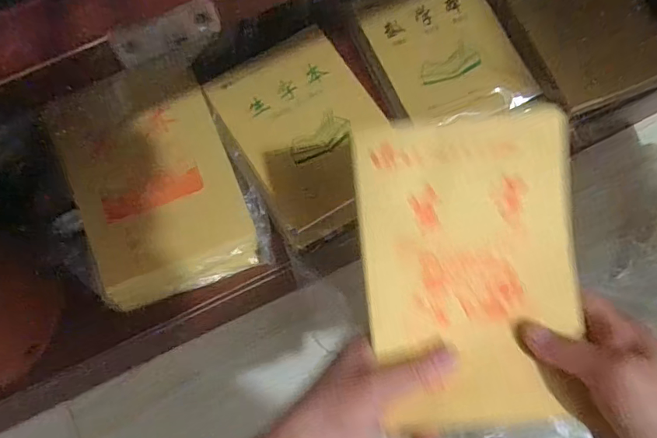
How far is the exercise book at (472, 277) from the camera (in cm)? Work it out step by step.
Opposite edges: (468, 118), (468, 429)
Real size: about 19.3 cm
Size in the image = 429 - 118 = 311 px
Focal length: about 490 px
Distance = focal length * real size / size in the image = 490 * 19.3 / 311 = 30.4 cm
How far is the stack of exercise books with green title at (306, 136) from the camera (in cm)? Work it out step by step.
Opposite edges: (258, 55), (353, 223)
Real size: about 18.1 cm
Size in the image = sqrt((353 - 258)^2 + (223 - 55)^2) = 193 px
Distance = focal length * real size / size in the image = 490 * 18.1 / 193 = 46.0 cm
